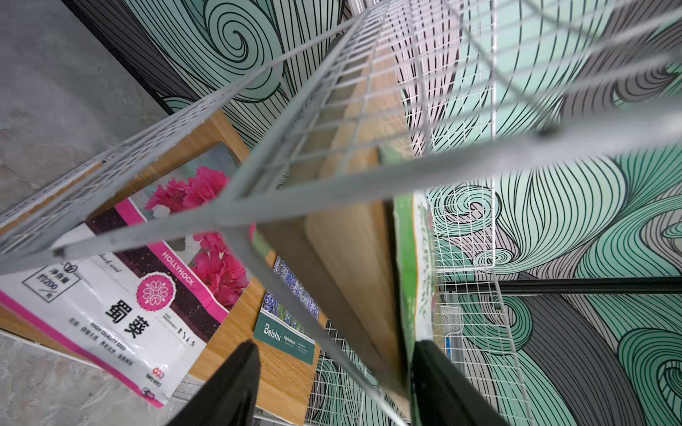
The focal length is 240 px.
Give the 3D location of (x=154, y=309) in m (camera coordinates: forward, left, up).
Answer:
(0.161, 0.123, -0.058)

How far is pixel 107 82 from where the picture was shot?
365 millimetres

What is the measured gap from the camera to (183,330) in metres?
0.18

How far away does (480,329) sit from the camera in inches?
27.27

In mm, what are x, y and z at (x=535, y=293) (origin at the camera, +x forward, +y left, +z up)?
(684, -573, -205)

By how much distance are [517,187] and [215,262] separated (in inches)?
20.88

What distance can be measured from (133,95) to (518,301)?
100.6 centimetres

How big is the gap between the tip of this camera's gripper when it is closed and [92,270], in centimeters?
15.0

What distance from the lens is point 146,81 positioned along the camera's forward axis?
427 millimetres

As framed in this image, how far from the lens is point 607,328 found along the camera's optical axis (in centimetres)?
59.0

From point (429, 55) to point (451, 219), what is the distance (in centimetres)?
34.7

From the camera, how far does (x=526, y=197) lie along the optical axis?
47.8 centimetres

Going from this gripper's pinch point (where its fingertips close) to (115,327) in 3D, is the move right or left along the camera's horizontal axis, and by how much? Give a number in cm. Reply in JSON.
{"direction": "left", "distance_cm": 13.4}

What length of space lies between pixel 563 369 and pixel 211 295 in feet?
2.67

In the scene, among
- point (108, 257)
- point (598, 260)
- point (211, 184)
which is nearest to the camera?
point (108, 257)

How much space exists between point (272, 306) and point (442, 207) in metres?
0.43

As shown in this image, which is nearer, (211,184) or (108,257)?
(108,257)

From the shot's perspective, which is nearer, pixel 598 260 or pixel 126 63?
pixel 126 63

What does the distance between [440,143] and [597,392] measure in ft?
2.13

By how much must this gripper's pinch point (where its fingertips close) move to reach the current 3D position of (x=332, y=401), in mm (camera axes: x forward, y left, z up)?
(652, 12, -489)

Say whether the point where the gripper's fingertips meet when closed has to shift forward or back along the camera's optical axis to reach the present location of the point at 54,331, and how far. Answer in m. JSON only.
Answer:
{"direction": "forward", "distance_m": 0.027}

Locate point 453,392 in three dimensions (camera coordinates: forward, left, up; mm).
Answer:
(67, -33, -46)

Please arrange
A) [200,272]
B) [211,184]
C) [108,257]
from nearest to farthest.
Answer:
[108,257] → [200,272] → [211,184]

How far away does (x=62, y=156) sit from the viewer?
0.31 m

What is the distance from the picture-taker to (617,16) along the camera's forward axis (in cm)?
26.7

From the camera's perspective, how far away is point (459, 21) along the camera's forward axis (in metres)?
0.29

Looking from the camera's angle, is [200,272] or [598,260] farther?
[598,260]
